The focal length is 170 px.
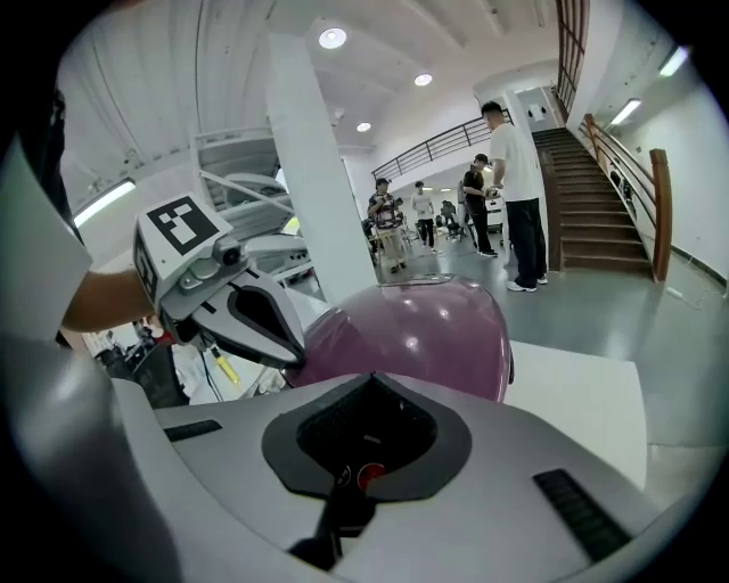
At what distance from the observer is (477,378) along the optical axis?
0.343ft

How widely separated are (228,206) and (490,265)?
2.804 meters

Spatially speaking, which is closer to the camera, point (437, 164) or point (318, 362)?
point (318, 362)

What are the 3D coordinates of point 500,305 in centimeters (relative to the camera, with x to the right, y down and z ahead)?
(110.7, 13.9, 128.7)

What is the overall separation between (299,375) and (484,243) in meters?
3.278

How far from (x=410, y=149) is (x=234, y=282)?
7455 millimetres

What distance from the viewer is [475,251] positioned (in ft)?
9.713

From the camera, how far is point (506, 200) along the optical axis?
3.850ft

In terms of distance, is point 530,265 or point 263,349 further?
point 530,265

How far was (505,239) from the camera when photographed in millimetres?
1833

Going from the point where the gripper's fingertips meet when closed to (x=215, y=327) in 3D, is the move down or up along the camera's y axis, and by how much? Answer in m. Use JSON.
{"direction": "up", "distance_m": 0.022}

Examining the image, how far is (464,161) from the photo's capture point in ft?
14.387

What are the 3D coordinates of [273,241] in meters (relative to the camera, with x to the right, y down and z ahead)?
(-0.565, -0.273, 0.884)

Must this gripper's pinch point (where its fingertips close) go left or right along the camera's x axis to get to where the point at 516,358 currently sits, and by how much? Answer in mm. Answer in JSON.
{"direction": "right", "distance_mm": 337}

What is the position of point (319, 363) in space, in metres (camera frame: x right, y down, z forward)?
(-0.049, 0.068, 0.147)

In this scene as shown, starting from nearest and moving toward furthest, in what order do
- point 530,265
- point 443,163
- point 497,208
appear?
point 530,265, point 497,208, point 443,163

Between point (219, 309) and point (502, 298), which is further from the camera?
point (502, 298)

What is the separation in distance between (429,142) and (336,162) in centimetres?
653.8

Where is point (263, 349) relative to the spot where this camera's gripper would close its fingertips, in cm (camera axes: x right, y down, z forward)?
(-8.6, -0.2, 2.2)

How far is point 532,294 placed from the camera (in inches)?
48.21

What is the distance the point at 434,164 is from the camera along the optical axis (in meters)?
5.078

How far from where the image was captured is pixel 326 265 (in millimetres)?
832

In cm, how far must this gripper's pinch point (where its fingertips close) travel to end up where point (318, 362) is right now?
6.3

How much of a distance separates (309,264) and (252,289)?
0.888 meters

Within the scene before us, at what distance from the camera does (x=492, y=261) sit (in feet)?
7.316

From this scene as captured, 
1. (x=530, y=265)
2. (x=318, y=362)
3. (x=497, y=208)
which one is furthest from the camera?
(x=497, y=208)

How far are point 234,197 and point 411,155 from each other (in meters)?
6.932
